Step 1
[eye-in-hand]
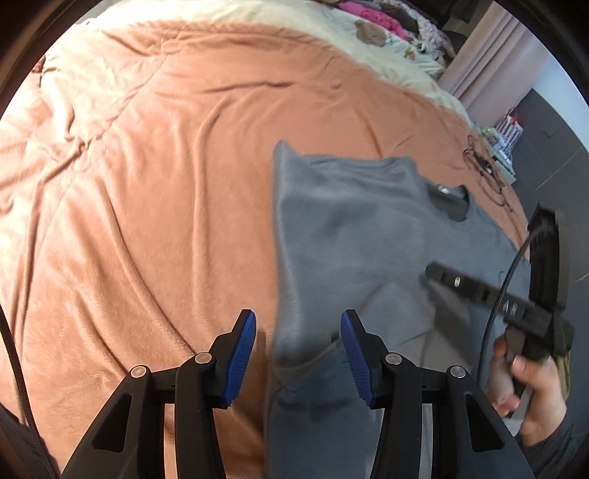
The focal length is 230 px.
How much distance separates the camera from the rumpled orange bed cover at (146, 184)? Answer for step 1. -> 18 cm
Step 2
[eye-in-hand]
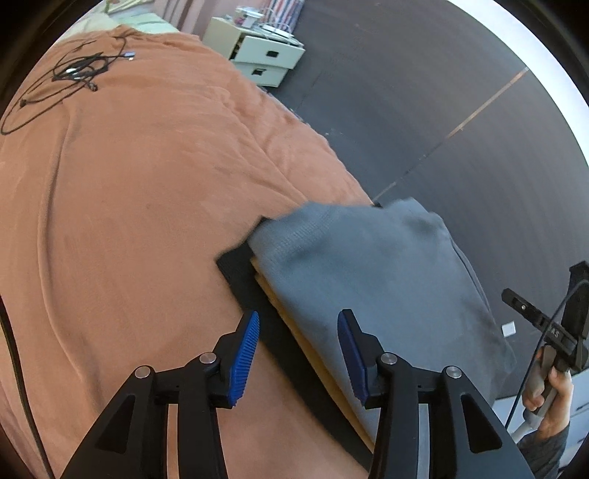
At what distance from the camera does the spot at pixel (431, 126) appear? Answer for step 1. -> 44 cm
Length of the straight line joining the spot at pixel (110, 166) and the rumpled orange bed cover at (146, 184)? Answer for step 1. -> 6 cm
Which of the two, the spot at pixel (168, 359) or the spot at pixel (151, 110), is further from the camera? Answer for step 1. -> the spot at pixel (151, 110)
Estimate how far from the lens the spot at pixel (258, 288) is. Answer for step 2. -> 17 cm
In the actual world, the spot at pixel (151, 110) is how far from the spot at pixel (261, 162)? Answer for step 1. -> 19 cm
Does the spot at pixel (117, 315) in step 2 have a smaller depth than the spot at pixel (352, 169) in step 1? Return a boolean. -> true
